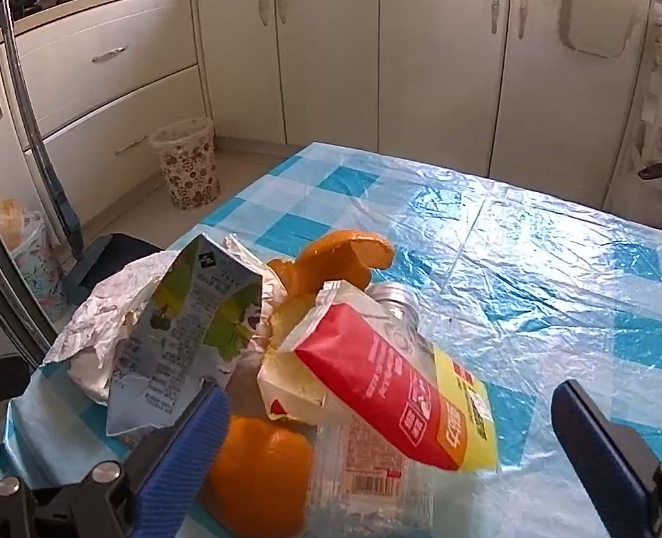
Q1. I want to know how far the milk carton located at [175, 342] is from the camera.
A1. 20.4 cm.

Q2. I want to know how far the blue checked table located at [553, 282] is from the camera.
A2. 30.6 cm.

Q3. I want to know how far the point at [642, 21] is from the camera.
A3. 56.7 cm.

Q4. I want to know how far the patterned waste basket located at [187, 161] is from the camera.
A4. 115.9 cm.

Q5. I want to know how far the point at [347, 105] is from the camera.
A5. 120.2 cm.

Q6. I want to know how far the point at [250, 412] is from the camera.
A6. 21.3 cm.

